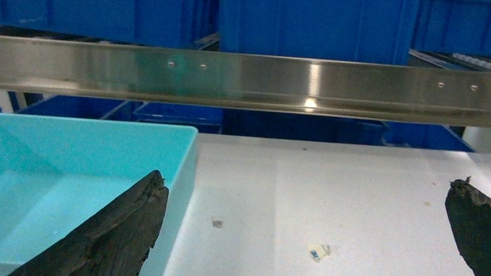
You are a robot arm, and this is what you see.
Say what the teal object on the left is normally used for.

holding or storing items

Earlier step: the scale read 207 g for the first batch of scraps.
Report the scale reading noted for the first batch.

207 g

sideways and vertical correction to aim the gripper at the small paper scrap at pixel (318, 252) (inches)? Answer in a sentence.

Aligning the claw with the small paper scrap at pixel (318, 252) in the end effector's frame takes 1.7 in to the right and 12.3 in down.

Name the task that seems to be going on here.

picking up small scraps

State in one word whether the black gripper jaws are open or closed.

open

